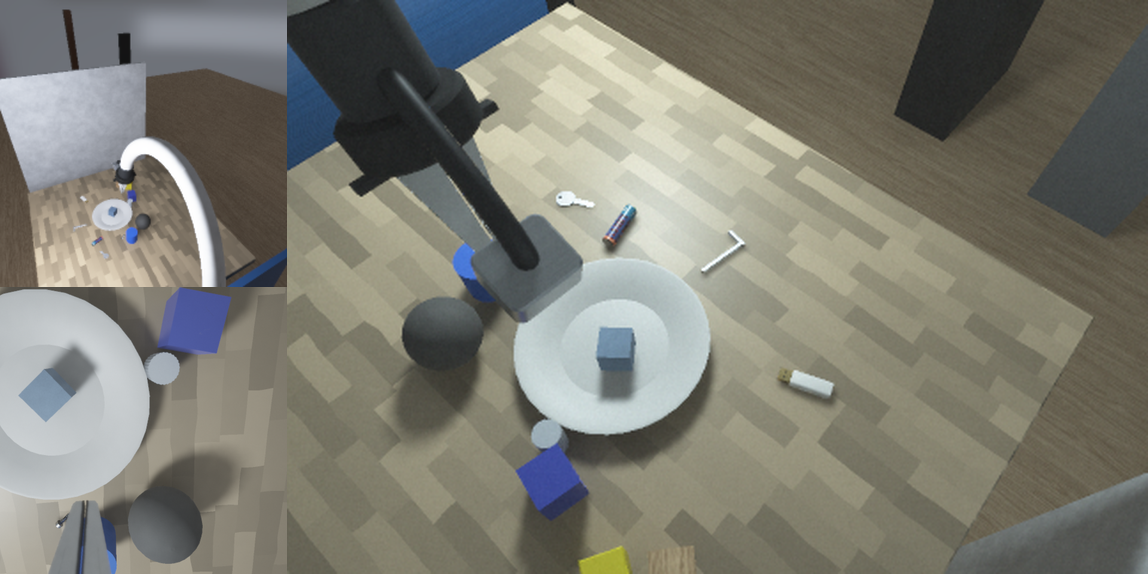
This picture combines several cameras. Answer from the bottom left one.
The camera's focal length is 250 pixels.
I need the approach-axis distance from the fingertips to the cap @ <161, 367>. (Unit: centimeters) 12.3
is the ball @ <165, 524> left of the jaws no
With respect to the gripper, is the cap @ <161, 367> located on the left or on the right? right
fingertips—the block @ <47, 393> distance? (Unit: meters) 0.121
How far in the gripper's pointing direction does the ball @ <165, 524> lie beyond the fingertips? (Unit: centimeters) 5.5
